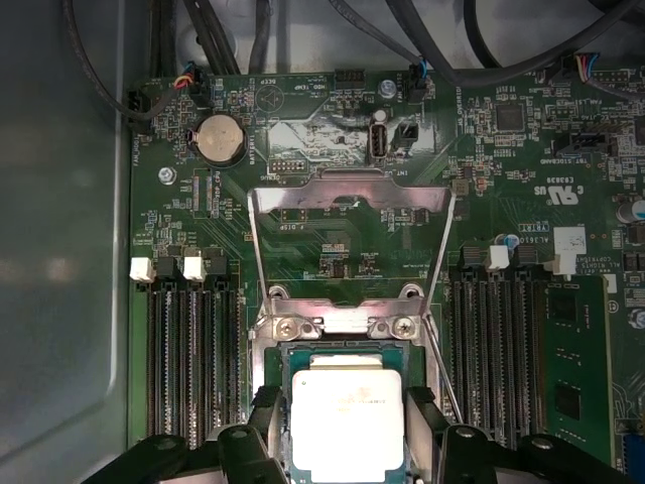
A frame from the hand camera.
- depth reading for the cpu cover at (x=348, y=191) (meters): 0.166
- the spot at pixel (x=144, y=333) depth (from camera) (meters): 0.165
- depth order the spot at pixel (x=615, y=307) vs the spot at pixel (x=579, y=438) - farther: spot at pixel (x=615, y=307)
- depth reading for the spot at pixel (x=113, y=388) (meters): 0.158
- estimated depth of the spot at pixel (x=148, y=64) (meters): 0.186
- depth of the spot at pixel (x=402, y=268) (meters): 0.166
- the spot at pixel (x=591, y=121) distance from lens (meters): 0.168
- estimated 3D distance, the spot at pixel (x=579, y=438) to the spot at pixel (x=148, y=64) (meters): 0.234
